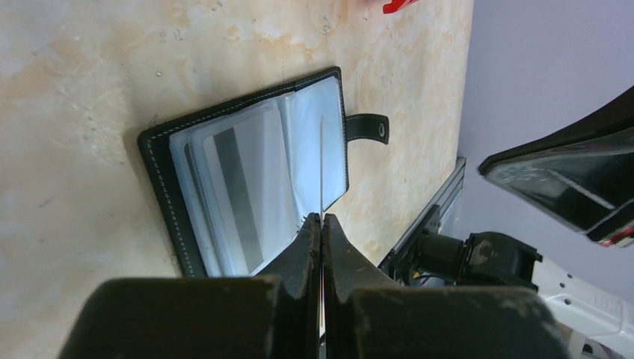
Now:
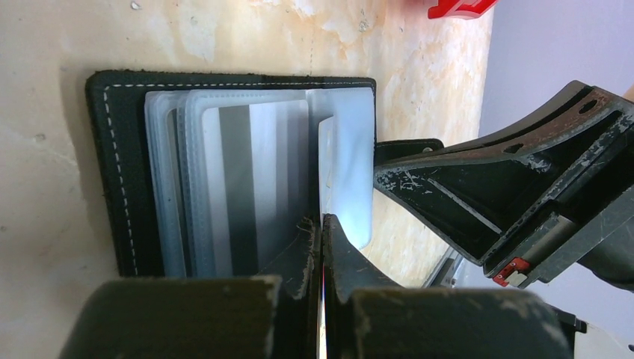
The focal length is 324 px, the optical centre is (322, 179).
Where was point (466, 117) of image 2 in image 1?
[448, 74]
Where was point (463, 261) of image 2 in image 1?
[451, 206]
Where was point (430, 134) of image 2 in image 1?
[405, 100]
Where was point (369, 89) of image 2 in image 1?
[334, 77]
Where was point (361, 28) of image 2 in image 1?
[325, 32]
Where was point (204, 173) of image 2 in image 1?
[213, 171]
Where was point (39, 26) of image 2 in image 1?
[113, 103]
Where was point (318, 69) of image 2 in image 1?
[289, 76]
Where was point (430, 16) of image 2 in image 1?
[385, 11]
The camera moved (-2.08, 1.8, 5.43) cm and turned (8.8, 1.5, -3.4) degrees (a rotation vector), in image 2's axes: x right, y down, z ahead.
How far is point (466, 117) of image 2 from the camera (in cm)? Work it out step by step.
Same point in image 1: (448, 74)
Lens distortion: small
Corrected for the turn = (448, 74) rotated by (-8.8, -1.5, 3.4) degrees = (438, 134)
Parallax in x = 438 − 466 = -28 px
Pixels from centre = 438 − 322 = 116 px
Depth = (focal length × move right − pixels from centre × move ahead) / parallax = (324 × (-2.08) − 116 × 5.43) / (-28) = (-673.92 − 629.88) / (-28) = -1303.8 / (-28) = 46.6 cm
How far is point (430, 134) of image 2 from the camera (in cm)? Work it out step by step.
Same point in image 1: (405, 100)
Lens distortion: small
Corrected for the turn = (405, 100) rotated by (-8.8, -1.5, 3.4) degrees = (397, 156)
Parallax in x = 397 − 430 = -33 px
Pixels from centre = 397 − 322 = 75 px
Depth = (focal length × move right − pixels from centre × move ahead) / parallax = (324 × (-2.08) − 75 × 5.43) / (-33) = (-673.92 − 407.25) / (-33) = -1081.17 / (-33) = 32.8 cm
